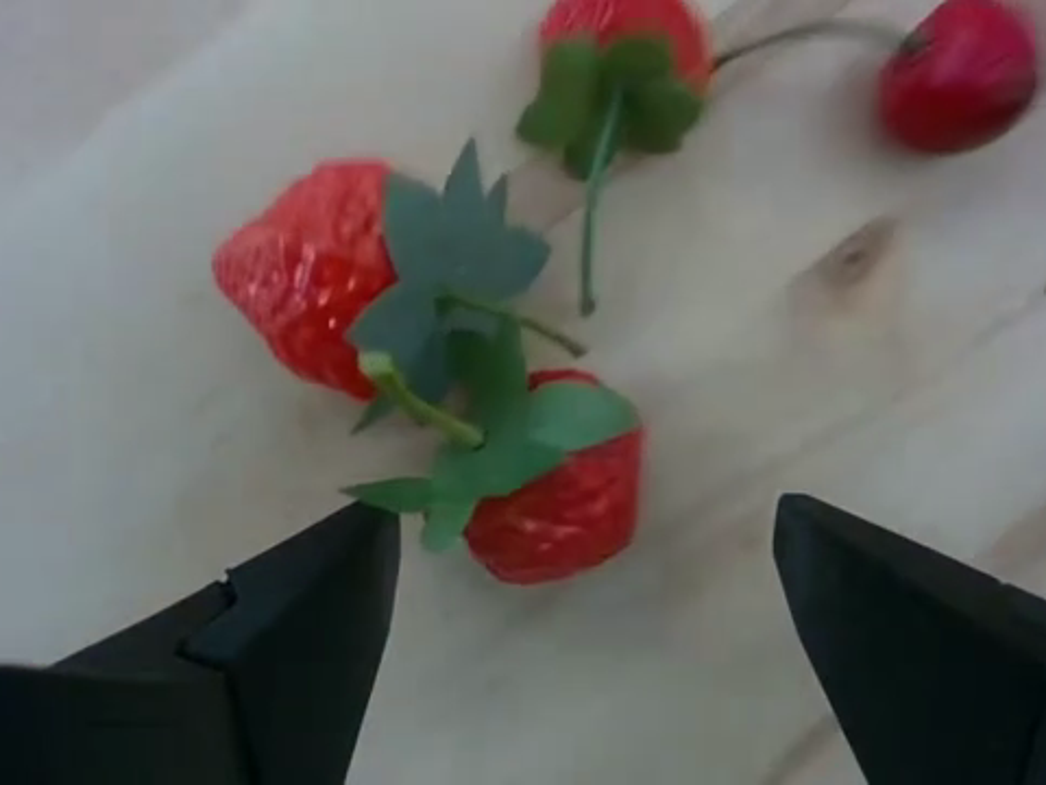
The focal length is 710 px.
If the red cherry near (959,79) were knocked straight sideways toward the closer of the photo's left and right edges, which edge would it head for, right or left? right
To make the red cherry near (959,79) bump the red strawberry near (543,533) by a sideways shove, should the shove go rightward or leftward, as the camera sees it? leftward
